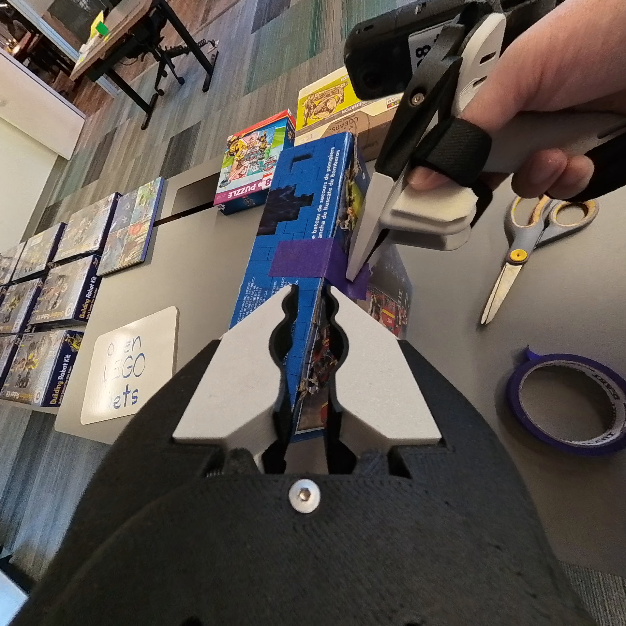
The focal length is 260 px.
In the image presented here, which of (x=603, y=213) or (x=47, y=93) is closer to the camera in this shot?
(x=603, y=213)

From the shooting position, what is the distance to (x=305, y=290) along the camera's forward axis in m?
0.151

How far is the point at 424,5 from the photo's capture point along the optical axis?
161mm

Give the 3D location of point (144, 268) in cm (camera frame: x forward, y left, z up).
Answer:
(73.6, 47.2, 12.5)

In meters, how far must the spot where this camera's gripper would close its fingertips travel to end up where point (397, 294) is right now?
0.174

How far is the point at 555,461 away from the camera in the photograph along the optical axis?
0.881 feet

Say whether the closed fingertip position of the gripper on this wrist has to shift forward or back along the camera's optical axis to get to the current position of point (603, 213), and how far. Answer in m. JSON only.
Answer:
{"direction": "forward", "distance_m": 0.160}

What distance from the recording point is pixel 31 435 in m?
2.196

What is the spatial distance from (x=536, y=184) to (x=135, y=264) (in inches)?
34.96

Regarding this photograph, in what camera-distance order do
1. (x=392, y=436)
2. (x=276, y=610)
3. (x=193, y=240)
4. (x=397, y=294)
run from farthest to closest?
(x=193, y=240), (x=397, y=294), (x=392, y=436), (x=276, y=610)

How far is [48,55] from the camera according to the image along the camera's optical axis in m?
4.170

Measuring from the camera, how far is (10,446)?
230.0cm

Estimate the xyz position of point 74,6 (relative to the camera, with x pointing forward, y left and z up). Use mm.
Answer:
(3393, 3077, 3958)

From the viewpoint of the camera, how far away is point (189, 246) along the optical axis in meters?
0.673

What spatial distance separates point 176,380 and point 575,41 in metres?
0.192

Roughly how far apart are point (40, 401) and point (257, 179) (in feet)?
2.814

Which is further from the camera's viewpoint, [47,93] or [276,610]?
[47,93]

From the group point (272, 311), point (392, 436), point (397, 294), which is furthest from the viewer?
point (397, 294)

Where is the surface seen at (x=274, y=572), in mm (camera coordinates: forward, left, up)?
(41, 6, -41)

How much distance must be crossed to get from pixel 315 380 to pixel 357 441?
0.260 ft

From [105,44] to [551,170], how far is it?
379.1 centimetres

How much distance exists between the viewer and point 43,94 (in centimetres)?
396.7

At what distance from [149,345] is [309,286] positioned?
0.611 m

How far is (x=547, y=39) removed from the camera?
0.346 ft

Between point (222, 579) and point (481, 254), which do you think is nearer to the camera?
point (222, 579)

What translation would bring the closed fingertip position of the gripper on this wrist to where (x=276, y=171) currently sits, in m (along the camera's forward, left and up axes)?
(0.041, 0.026, 0.090)

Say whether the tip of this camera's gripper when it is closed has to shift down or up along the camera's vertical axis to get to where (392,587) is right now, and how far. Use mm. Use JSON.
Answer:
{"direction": "down", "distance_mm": 56}
